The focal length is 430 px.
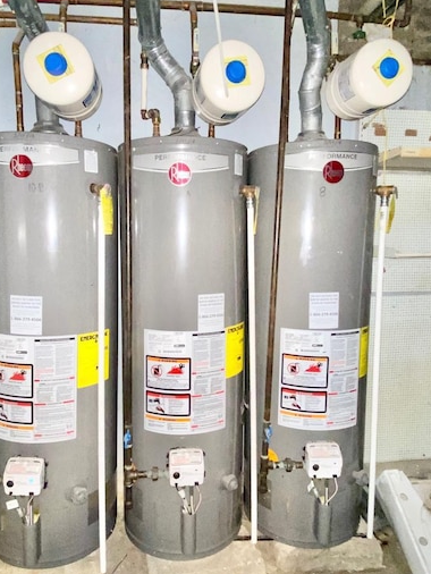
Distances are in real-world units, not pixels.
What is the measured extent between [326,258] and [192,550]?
1.13 metres

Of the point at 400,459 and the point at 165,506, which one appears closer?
the point at 165,506

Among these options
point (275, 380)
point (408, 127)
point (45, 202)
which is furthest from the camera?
point (408, 127)

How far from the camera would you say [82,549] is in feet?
4.95

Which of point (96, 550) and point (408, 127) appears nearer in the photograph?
point (96, 550)

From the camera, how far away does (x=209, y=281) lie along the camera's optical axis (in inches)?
56.5

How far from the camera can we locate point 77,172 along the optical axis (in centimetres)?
134

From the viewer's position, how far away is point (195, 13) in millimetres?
1585

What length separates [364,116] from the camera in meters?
1.61

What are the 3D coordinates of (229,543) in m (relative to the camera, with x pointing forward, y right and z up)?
(1.61, 0.05, -0.95)

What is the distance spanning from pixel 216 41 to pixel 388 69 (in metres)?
0.76

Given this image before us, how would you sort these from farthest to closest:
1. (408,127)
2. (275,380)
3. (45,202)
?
(408,127)
(275,380)
(45,202)

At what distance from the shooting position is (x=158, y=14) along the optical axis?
1.37 meters

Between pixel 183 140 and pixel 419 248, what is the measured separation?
1331 mm

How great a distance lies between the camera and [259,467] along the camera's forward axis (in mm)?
1598

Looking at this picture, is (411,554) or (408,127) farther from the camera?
(408,127)

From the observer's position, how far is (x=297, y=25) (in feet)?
6.12

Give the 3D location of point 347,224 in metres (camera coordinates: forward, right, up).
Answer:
(1.49, 0.45, 0.22)

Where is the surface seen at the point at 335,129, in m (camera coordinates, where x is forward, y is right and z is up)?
(1.68, 0.47, 0.62)

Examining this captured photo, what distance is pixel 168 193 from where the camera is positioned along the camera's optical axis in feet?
4.55

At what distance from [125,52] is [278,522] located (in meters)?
1.73

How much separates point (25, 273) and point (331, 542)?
147 cm

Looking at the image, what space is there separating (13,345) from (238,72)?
45.9 inches
